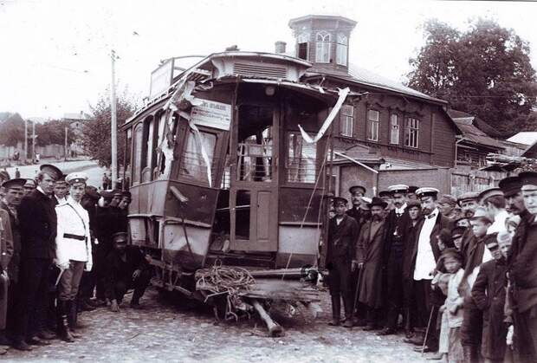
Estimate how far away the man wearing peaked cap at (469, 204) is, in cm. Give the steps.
Opposite edges: (468, 192), (468, 217)
Physical span ≈ 28.9 cm
Span in pixels = 217 - 192 = 25 px
Focal length ≈ 640 px
Depth = focal length × physical span / span in pixels = 640 × 28.9 / 25 = 739.8 cm
